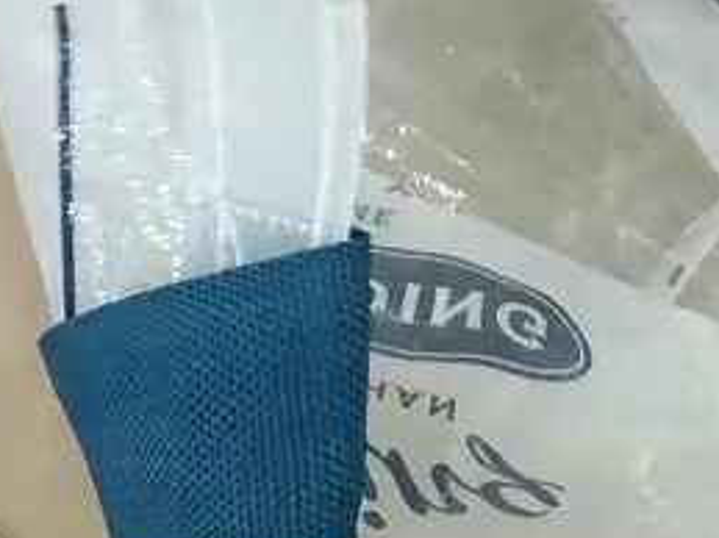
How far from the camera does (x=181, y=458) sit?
12.2 centimetres

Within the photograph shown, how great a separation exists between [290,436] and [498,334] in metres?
0.142

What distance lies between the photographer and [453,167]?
30.4cm

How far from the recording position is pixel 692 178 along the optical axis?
0.301 metres

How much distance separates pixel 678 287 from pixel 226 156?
211 mm

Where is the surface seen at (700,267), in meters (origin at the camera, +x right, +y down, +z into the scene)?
(0.108, -0.002, 0.304)

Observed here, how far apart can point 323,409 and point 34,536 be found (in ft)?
0.778

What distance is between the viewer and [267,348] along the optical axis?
11.9 centimetres

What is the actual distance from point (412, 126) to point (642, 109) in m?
0.071

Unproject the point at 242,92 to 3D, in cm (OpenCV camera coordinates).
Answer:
(-1.5, -2.3, 12.9)

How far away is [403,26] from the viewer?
299 mm

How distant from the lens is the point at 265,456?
4.81 inches

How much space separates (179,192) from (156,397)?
2.7 centimetres

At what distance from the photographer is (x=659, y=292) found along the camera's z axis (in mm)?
302

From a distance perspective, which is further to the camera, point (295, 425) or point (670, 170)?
point (670, 170)

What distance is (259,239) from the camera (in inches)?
5.03

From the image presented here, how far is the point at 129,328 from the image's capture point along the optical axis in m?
0.119

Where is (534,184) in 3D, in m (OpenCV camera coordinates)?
(0.054, -0.026, 0.305)
